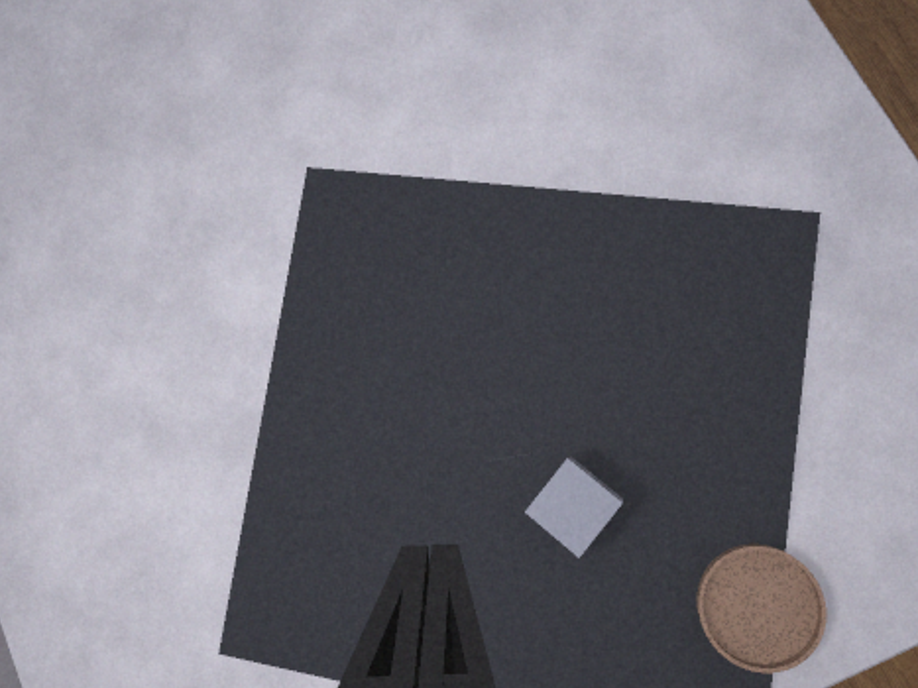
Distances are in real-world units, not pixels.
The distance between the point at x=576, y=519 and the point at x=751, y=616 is 0.122 metres.
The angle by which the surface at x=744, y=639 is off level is 0°.
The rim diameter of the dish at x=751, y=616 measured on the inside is 0.066 metres.
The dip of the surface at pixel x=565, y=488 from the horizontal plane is 0°.
